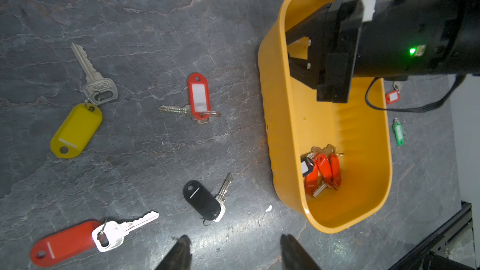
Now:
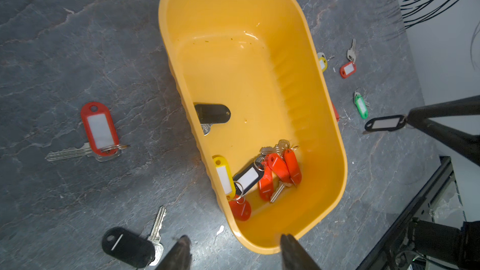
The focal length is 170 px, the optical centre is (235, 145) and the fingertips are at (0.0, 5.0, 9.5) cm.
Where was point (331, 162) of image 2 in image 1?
[376, 174]
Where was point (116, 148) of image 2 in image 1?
[209, 113]
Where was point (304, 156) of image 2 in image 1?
[346, 164]
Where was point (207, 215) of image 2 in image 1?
[261, 192]
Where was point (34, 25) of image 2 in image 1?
[170, 3]
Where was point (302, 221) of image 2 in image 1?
[338, 220]
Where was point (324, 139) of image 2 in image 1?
[373, 151]
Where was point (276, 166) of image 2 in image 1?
[323, 166]
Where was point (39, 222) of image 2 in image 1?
[144, 158]
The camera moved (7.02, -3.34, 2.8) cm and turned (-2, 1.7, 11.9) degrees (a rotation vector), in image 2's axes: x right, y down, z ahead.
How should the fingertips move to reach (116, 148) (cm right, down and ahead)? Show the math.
In image 1: (209, 113)
Lens distortion: small
Corrected for the turn = (209, 113) rotated by (2, -1.7, -11.9) degrees = (197, 113)
Shift in x = 197 - 116 = 81 px
Pixels from centre = 197 - 235 = -38 px
Depth = (focal length * move right - pixels from centre * move ahead) / shift = (170 * 7.02 - (-38) * 2.8) / 81 = (1193.4 - (-106.4)) / 81 = 1299.8 / 81 = 16.0 cm
Right of the camera = (x - centre x) * depth / focal length = (116 - 235) * 16.0 / 170 = -11.2 cm
Down from the camera = (y - centre y) * depth / focal length = (148 - 145) * 16.0 / 170 = 0.3 cm
Offset = (right, down, depth) - fingertips = (-11.2, 0.3, 16.0) - (0.0, 5.0, 9.5) = (-11.2, -4.7, 6.5) cm
Is that point where the fingertips would close? no
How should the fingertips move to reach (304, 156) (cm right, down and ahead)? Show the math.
In image 1: (346, 164)
Lens distortion: small
Corrected for the turn = (346, 164) rotated by (2, -1.7, -11.9) degrees = (340, 135)
Shift in x = 340 - 304 = 36 px
Pixels from centre = 340 - 235 = 105 px
Depth = (focal length * move right - pixels from centre * move ahead) / shift = (170 * 7.02 - 105 * 2.8) / 36 = (1193.4 - 294) / 36 = 899.4 / 36 = 25.0 cm
Right of the camera ~ 10.0 cm
Down from the camera ~ 1.5 cm
Offset = (right, down, depth) - fingertips = (10.0, 1.5, 25.0) - (0.0, 5.0, 9.5) = (10.0, -3.5, 15.5) cm
Is that point where the fingertips would close? no
